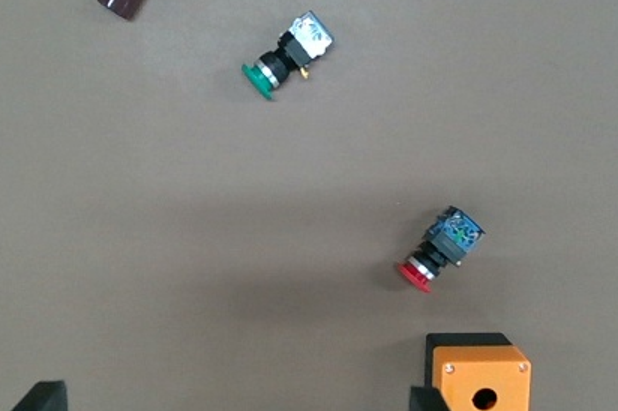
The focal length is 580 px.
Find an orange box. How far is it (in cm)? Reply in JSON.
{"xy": [479, 371], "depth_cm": 49.9}
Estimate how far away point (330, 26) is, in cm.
51.6
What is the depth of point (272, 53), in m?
0.50
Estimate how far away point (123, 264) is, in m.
0.55
